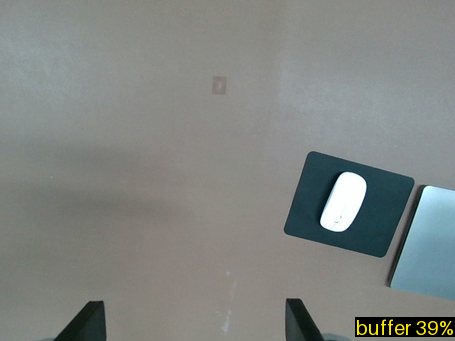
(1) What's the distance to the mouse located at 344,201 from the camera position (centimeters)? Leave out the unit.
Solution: 54.0
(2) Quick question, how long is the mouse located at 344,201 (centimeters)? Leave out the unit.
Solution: 11.1
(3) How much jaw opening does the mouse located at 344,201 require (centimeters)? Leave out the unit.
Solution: 6.0
